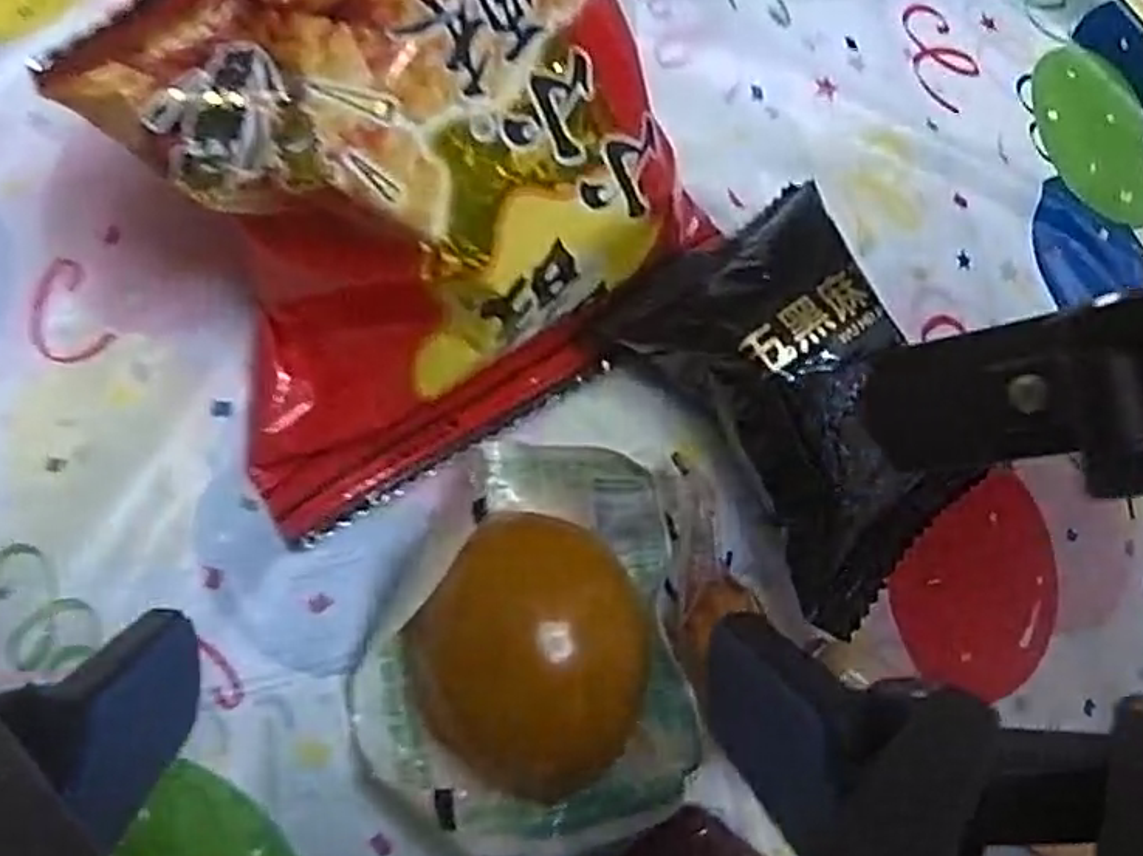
> Suppose the planner mirrors the frame horizontally. Which side, right or left, holds the black packet @ (764, 325)?
Left
> If sunlight bounced off a mirror at the black packet @ (764, 325) and landed on the round brown snack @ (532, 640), which way in the frame would the reflected light travel, right or left?
Left
> If you cropped rows off the bottom of the photo one at a time, which of the black packet @ (764, 325) or the round brown snack would disappear first?
The round brown snack
